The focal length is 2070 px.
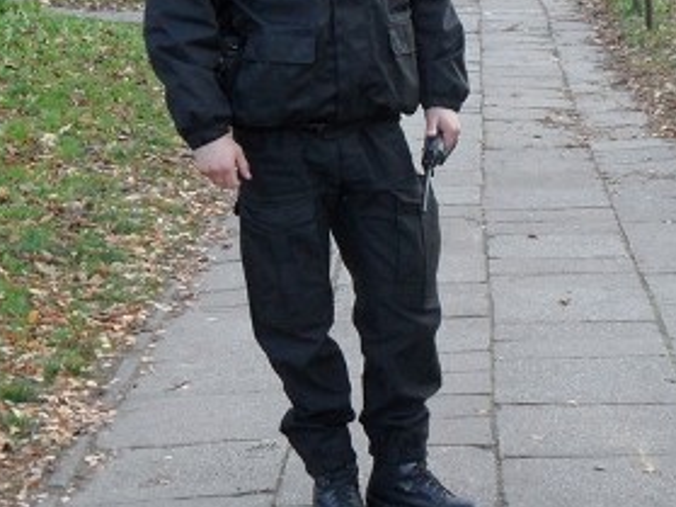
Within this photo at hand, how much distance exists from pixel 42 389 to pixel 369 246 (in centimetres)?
198

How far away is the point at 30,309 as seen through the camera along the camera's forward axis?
7.60 m

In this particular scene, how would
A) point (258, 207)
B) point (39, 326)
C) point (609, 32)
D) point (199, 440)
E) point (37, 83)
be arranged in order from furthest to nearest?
point (609, 32) → point (37, 83) → point (39, 326) → point (199, 440) → point (258, 207)

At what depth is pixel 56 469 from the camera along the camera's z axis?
590 cm

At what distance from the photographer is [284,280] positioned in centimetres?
501

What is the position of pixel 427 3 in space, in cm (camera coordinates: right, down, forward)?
(22, -62, 514)

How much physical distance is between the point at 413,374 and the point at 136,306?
282 centimetres

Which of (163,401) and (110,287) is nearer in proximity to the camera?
(163,401)

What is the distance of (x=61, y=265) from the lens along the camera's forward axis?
27.2 feet

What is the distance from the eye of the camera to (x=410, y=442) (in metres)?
5.21

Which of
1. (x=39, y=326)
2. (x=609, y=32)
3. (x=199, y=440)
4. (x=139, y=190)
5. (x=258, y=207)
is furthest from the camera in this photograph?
(x=609, y=32)

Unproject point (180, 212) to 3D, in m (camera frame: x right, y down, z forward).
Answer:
(-0.72, -0.19, 9.58)

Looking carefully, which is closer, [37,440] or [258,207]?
[258,207]

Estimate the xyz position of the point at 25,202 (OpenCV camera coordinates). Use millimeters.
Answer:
(-1361, -225, 9194)

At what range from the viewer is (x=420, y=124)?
1131cm

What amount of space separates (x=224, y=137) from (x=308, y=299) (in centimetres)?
47

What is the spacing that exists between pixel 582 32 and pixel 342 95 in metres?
12.3

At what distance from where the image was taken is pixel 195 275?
8.39m

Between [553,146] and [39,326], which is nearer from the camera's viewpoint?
[39,326]

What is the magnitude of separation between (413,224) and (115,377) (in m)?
2.08

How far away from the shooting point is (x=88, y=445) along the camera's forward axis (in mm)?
6129

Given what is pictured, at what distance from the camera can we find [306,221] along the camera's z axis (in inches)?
196

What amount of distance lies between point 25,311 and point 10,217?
1.41 meters
